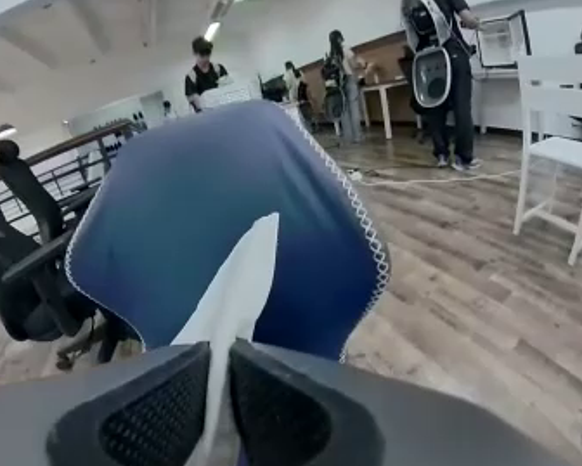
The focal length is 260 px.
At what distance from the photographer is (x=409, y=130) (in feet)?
11.660

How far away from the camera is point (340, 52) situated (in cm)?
292.9

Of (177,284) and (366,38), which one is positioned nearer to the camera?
(177,284)

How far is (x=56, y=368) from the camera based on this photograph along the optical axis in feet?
2.710

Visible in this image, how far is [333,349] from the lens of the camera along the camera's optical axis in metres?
0.362

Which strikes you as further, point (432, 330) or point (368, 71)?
point (368, 71)

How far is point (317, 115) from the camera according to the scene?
4885mm

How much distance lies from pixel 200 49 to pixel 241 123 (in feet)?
7.309

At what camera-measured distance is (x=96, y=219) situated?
0.326 m

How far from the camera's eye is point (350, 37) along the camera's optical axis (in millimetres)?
3554

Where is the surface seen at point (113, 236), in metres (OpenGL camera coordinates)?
(-0.263, -0.009, -0.332)

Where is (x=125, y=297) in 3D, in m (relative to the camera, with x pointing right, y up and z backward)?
(-0.263, -0.111, -0.365)

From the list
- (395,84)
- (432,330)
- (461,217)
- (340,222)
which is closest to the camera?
(340,222)

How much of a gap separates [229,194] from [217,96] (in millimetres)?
1821

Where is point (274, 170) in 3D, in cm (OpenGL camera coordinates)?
(-1.7, 7.1, -29.2)

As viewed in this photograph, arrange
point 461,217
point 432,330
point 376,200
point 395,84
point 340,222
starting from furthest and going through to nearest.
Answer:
point 395,84 → point 376,200 → point 461,217 → point 432,330 → point 340,222

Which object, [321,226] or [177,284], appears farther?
[177,284]

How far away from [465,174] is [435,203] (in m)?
0.601

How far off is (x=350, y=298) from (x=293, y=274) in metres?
0.074

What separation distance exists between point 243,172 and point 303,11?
522.7cm

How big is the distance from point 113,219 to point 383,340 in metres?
0.897

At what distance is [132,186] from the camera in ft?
1.052

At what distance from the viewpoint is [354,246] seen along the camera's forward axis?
286mm
